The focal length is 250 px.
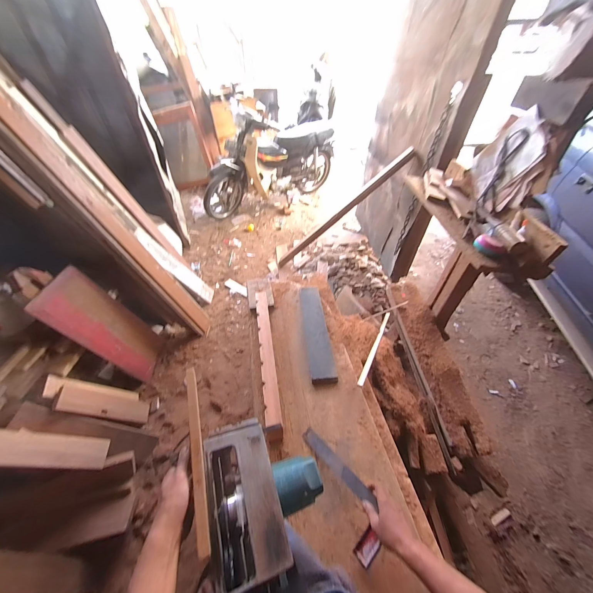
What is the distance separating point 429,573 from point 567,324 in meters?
1.92

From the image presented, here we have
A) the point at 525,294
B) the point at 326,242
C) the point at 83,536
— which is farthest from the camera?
the point at 326,242

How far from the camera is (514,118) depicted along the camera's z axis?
0.70 metres

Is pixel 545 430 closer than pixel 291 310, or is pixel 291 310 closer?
pixel 291 310

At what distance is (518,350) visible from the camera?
6.109ft

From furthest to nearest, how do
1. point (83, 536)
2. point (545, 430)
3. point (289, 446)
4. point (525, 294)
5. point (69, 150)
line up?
point (525, 294) → point (545, 430) → point (69, 150) → point (83, 536) → point (289, 446)

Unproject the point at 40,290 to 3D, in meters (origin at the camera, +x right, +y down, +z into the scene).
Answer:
(-1.160, -0.027, 1.137)

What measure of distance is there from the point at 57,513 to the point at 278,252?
225.3 cm

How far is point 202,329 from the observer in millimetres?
1840

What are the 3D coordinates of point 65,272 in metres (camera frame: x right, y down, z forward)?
(-1.152, -0.120, 1.254)

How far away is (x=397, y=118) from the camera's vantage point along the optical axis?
1.74m

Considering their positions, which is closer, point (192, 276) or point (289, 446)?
point (289, 446)

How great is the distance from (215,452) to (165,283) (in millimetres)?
1346

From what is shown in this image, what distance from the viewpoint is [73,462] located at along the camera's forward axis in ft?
3.44

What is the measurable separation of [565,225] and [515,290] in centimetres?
63.1

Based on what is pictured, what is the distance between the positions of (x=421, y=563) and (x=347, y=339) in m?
0.67

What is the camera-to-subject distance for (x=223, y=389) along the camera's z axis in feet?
5.00

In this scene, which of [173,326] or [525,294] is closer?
[173,326]

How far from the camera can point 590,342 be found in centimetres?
147.1

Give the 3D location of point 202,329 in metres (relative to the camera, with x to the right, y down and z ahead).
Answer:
(-0.687, 0.244, 1.841)

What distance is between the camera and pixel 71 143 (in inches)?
54.31

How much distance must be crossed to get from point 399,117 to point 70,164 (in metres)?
1.97

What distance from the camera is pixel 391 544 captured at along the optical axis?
51.5 cm
